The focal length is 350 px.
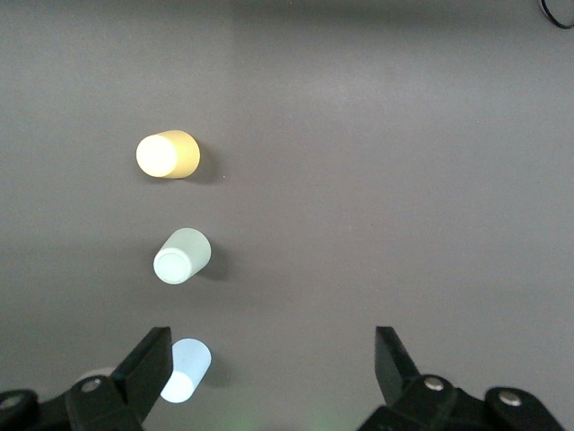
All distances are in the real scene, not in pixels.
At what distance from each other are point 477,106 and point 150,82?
511 millimetres

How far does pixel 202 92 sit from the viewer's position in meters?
0.534

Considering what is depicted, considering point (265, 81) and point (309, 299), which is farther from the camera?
point (309, 299)

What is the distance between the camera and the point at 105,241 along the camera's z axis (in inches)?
22.99

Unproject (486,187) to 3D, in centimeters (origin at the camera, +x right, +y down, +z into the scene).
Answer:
(32.4, -4.9, 56.7)

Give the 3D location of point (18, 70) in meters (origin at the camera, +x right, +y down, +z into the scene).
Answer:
(-0.414, -0.224, 0.526)

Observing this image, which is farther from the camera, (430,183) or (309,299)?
(309,299)

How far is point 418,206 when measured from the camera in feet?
1.881

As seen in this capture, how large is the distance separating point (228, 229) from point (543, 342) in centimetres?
60.5

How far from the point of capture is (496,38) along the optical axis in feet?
1.704

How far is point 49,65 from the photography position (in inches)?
20.66

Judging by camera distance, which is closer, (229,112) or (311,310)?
(229,112)

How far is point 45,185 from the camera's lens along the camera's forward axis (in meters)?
0.563

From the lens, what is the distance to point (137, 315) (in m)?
0.612

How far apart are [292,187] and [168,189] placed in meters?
0.204

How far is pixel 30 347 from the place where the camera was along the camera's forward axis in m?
0.624

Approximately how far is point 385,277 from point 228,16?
1.588 feet

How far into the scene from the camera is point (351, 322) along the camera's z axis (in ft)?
2.023

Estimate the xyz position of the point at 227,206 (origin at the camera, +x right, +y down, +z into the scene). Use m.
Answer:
(-0.102, -0.018, 0.572)

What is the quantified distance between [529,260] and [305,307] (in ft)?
1.300

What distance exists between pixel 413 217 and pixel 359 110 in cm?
19.6
